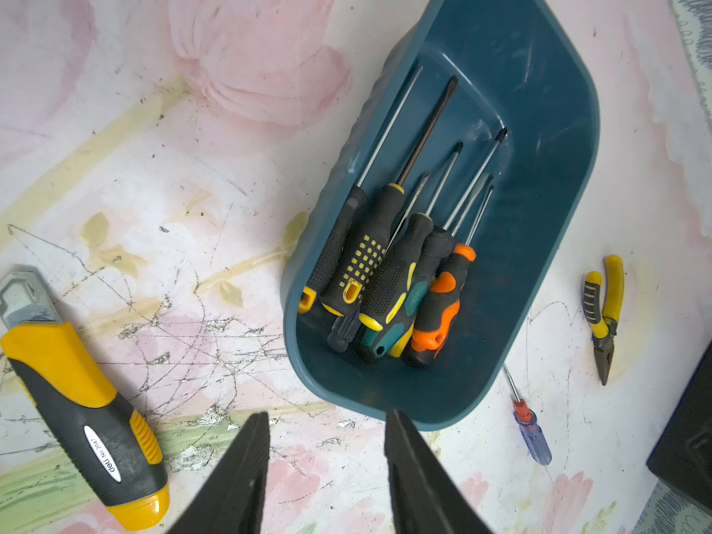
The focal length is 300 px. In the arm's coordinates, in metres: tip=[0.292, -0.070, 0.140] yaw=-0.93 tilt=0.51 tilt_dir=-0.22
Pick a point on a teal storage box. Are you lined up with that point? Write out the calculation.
Teal storage box: pixel (500, 45)
Spot straight below the gripper: (282, 353)
Error right in the image ≈ 0.158 m
Error up in the image ≈ 0.167 m
Image right, in the arm's axes = (cos(yaw), sin(yaw)) = (cos(-0.93), sin(-0.93)) = (0.598, -0.802)
Image up, in the arm's axes = (-sin(yaw), cos(yaw)) = (0.802, 0.598)
Move = error right × image right + error up × image up = 0.158 × (0.598, -0.802) + 0.167 × (0.802, 0.598) = (0.228, -0.027) m
Target = tip + move = (0.292, -0.070) + (0.228, -0.027) = (0.520, -0.097) m
Length of the move = √(0.228² + (-0.027)²) = 0.230 m
Lined up (within 0.02 m)? 0.230 ≥ 0.02, so no
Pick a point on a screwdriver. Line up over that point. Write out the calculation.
Screwdriver: pixel (527, 419)
Spot straight below the gripper: (282, 353)
Error right in the image ≈ 0.276 m
Error up in the image ≈ -0.143 m
Image right, in the arm's axes = (cos(yaw), sin(yaw)) = (cos(-0.93), sin(-0.93)) = (0.598, -0.802)
Image up, in the arm's axes = (-sin(yaw), cos(yaw)) = (0.802, 0.598)
Move = error right × image right + error up × image up = 0.276 × (0.598, -0.802) + (-0.143) × (0.802, 0.598) = (0.050, -0.307) m
Target = tip + move = (0.292, -0.070) + (0.050, -0.307) = (0.342, -0.377) m
Length of the move = √(0.050² + (-0.307)²) = 0.311 m
Lined up before moving (within 0.02 m)? 0.311 ≥ 0.02, so no
